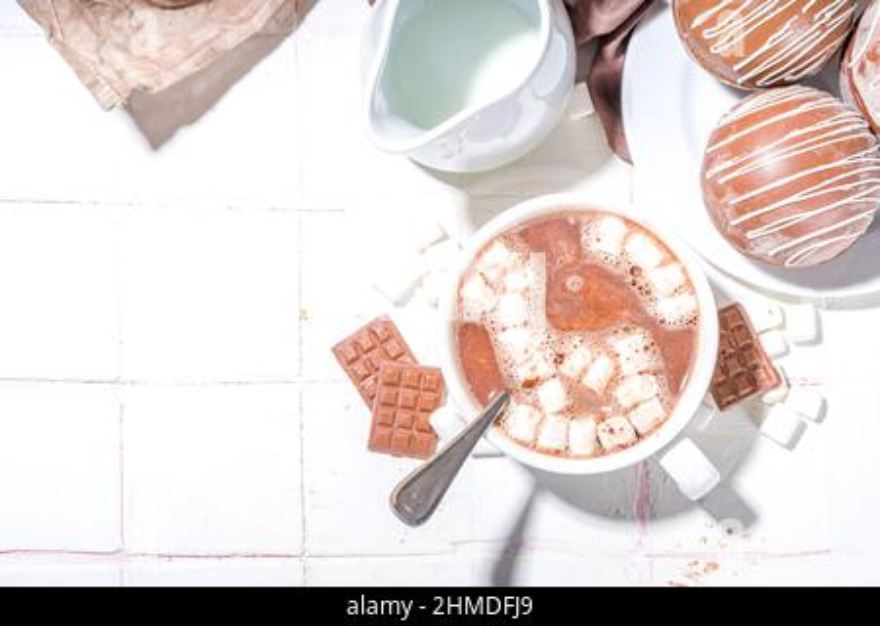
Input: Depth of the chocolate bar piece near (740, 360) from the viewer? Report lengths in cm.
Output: Approx. 76.5 cm
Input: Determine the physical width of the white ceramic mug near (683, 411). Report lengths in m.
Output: Approx. 0.108 m
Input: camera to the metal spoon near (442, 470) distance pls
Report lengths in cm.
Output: Approx. 72.0 cm
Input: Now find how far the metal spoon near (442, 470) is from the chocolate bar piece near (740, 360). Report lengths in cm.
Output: Approx. 14.1 cm
